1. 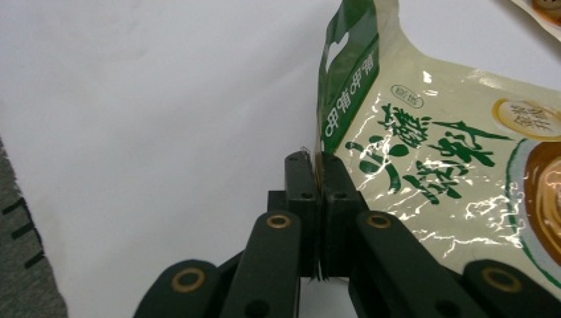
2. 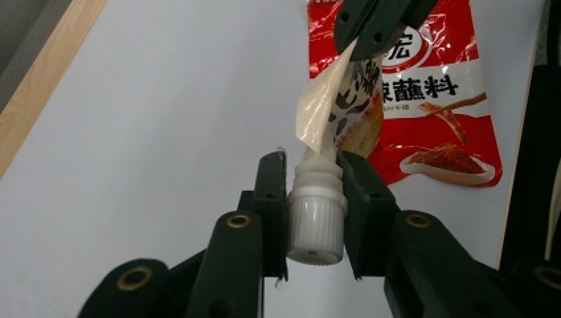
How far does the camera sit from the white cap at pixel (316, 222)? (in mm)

From the viewpoint of this photo, the white cap at pixel (316, 222) is 80 millimetres away.

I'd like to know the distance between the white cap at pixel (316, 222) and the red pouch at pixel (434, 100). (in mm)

The straight-line distance between the white cap at pixel (316, 222) and the red pouch at pixel (434, 100) is 228 millimetres.

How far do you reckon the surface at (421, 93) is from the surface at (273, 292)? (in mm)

A straight line from the surface at (421, 93) to the surface at (273, 292) would be 222 millimetres long.

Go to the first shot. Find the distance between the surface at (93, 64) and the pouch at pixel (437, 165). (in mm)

The segment joining the surface at (93, 64) and the pouch at pixel (437, 165) has a length of 189 millimetres.

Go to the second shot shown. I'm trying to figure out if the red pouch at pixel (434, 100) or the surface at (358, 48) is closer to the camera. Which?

Comparing the red pouch at pixel (434, 100) with the surface at (358, 48), the nearer to the camera is the surface at (358, 48).

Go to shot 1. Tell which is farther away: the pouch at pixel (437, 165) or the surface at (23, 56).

When the pouch at pixel (437, 165) and the surface at (23, 56) are compared by camera distance, the farther is the surface at (23, 56).

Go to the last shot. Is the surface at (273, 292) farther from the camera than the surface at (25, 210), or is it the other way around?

Of the surface at (273, 292) and the surface at (25, 210), the camera is farther from the surface at (25, 210).

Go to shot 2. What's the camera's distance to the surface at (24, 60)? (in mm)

The surface at (24, 60) lies at roughly 1222 millimetres from the camera.

